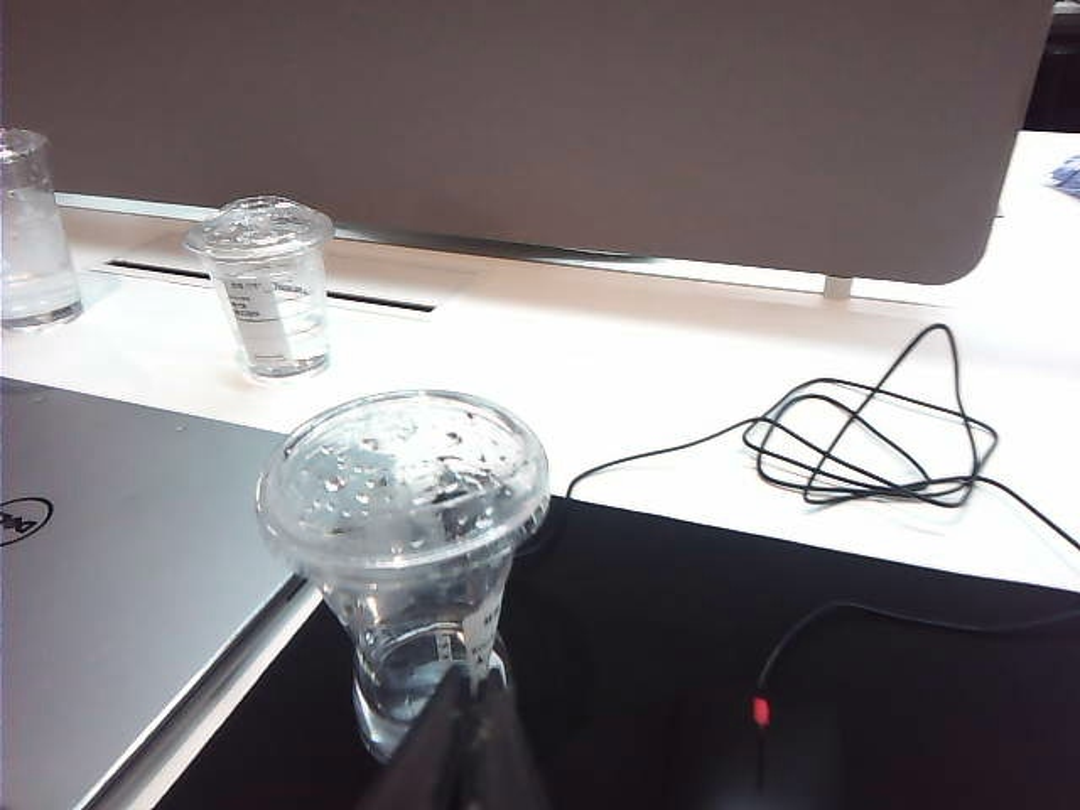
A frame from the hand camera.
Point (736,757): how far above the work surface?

32 mm.

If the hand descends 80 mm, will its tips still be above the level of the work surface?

Yes.

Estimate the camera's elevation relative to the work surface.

270 mm.

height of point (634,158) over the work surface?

109 mm.

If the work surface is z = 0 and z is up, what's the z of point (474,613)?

91 mm.

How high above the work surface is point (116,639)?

19 mm.

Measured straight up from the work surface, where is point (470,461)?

127 mm.

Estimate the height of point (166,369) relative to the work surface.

0 mm.

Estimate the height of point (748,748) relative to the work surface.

31 mm.

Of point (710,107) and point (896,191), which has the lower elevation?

Point (896,191).

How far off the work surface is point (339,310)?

0 mm.

